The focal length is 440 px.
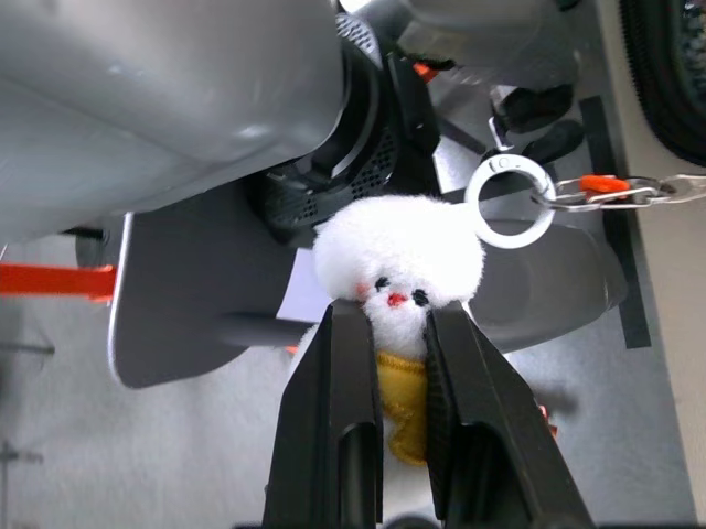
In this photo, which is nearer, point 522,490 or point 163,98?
point 522,490

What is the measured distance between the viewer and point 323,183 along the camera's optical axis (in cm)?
22.2

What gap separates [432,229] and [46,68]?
0.298 ft

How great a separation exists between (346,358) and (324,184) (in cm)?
16.2

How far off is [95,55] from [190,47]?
0.071 feet

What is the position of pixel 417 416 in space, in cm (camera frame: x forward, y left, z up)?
(7.8, -1.2, -2.7)

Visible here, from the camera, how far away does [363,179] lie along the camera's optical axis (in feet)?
0.73

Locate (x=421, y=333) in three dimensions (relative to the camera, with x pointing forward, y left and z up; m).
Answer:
(0.083, -0.014, -0.013)

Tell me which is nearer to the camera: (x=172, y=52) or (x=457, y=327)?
(x=457, y=327)

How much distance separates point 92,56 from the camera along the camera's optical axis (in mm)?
96

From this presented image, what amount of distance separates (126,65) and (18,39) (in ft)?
0.07

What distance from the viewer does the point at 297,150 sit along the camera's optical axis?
159 millimetres

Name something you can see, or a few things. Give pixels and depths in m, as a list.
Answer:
- white plush charm (398, 265): 0.089 m

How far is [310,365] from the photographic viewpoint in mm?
74

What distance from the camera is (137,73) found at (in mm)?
103

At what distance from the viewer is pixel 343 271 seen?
0.09m

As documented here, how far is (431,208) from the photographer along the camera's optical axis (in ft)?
0.33

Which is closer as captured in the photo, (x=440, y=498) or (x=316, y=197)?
(x=440, y=498)
